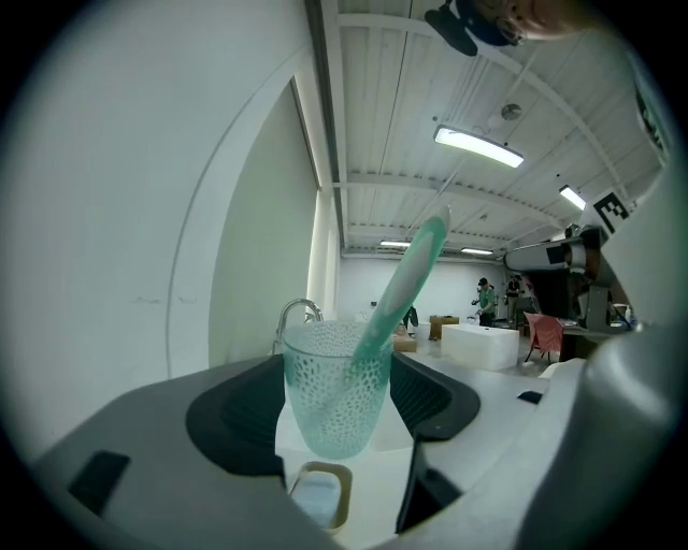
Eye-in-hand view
Please report the distance between the lens and the spot at pixel (199, 270). Use a full sentence.
Relative to the camera, the spot at pixel (199, 270) sits at a depth of 0.25 m.
Camera-to-spot at pixel (478, 210) range? Use a full sentence.
The camera is separated from the spot at pixel (478, 210) by 2.66 m.
I need to know: is the spot at pixel (310, 280) over 0.9 m from the camera? (yes/no)
Yes.
